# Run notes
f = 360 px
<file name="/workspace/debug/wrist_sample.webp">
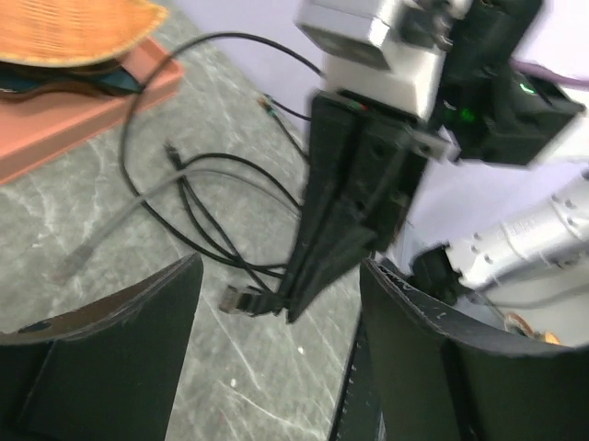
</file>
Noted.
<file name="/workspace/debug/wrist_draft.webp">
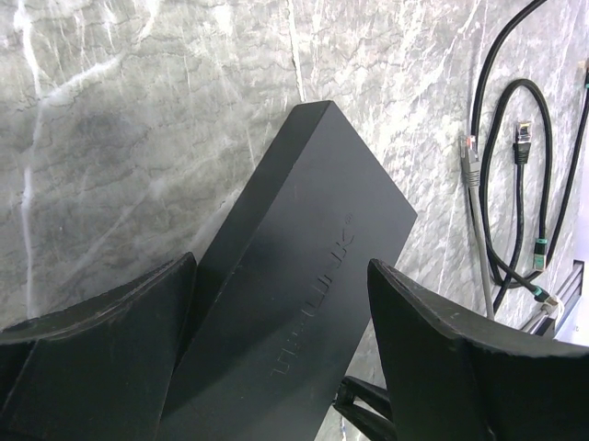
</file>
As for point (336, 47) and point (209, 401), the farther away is point (336, 47).
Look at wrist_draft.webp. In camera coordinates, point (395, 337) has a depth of 10.8 cm.
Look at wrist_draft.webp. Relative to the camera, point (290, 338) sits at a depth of 16.3 cm.
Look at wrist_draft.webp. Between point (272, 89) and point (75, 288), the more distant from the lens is point (272, 89).
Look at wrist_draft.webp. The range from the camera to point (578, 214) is 61.1 cm.
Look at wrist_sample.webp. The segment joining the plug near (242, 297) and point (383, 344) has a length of 7.0 cm.
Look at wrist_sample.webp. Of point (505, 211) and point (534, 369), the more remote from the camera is point (505, 211).
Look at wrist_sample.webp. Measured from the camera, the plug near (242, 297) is 15.8 cm away.
